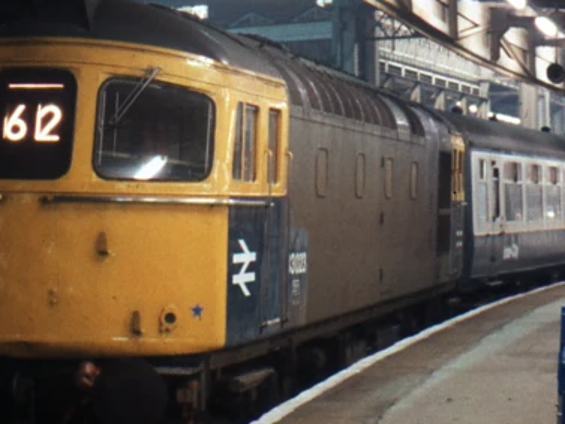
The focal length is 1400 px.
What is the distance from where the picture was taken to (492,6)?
77.2ft

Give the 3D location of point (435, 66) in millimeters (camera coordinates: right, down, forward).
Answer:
(6554, -6241, 60470)

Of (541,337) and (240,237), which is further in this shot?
(541,337)

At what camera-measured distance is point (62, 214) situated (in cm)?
926

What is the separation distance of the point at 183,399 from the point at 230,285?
0.90 meters

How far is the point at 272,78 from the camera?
35.9ft

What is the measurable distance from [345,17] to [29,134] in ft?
134

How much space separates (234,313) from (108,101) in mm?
1767

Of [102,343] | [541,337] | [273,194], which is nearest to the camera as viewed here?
[102,343]

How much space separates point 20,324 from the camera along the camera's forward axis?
30.3 ft

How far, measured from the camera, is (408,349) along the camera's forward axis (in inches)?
591

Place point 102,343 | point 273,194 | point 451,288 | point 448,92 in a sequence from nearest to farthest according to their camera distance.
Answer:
point 102,343 < point 273,194 < point 451,288 < point 448,92

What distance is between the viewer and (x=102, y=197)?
9.29m

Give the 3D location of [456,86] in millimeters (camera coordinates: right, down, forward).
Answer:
(8088, -5862, 65630)

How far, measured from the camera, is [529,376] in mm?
12950

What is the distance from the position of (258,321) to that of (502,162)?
46.9 ft

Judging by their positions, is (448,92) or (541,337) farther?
(448,92)

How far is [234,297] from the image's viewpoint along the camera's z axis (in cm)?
999

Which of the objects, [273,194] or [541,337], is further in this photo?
[541,337]

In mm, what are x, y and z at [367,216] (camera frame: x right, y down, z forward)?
(868, 46, 14286)

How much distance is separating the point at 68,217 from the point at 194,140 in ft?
3.53

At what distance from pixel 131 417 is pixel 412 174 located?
8323mm

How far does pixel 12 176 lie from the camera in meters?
9.42
